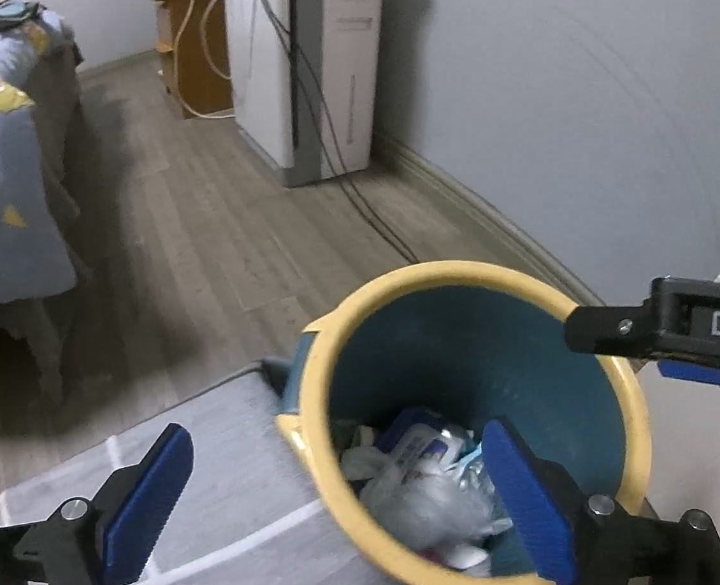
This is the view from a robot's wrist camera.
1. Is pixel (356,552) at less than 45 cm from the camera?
yes
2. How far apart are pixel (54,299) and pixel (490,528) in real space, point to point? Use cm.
69.8 cm
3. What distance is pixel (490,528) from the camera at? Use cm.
33.2 cm
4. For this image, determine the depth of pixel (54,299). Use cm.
49.8 cm
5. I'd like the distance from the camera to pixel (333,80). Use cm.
74.5 cm
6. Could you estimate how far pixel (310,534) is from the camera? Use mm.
197 mm
